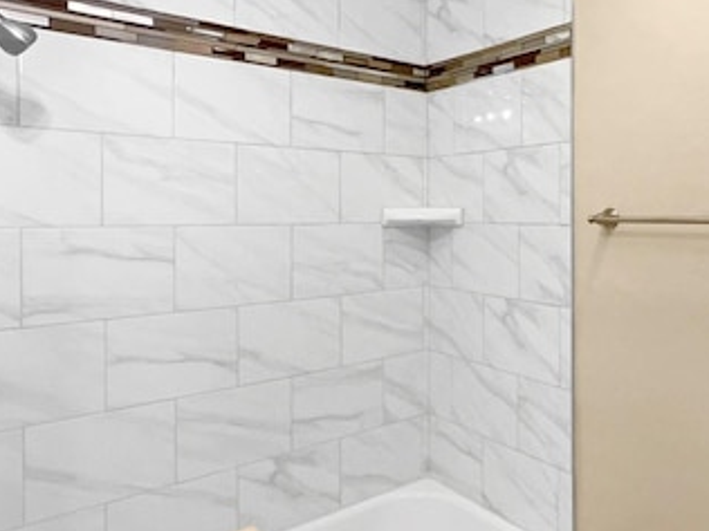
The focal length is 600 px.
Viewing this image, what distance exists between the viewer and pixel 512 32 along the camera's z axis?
6.53 feet

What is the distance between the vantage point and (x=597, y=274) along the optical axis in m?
1.71

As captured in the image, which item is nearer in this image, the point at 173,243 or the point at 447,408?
the point at 173,243

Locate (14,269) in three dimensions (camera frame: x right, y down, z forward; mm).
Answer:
(-846, 16, 1752)

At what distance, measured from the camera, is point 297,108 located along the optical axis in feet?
7.01

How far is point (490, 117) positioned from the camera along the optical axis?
2.08 m

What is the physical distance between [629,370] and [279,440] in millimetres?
1186

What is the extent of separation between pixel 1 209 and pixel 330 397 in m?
1.12

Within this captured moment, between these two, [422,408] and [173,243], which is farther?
[422,408]

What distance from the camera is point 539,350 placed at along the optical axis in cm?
191

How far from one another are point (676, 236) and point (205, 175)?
1.41 m

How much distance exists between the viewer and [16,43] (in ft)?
5.15

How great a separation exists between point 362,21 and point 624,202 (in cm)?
120

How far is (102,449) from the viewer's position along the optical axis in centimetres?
186

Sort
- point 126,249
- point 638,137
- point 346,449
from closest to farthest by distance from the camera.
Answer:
point 638,137, point 126,249, point 346,449

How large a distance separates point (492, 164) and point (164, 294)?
114 centimetres

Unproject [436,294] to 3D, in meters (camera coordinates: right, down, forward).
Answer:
(0.34, 0.12, 2.37)

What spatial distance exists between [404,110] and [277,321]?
3.10 ft

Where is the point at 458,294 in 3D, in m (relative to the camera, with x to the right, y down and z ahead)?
(0.41, 0.11, 2.25)

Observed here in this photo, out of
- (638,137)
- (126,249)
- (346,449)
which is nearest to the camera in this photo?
(638,137)

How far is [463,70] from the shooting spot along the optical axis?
2195mm

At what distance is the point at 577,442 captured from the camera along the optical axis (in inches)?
71.1
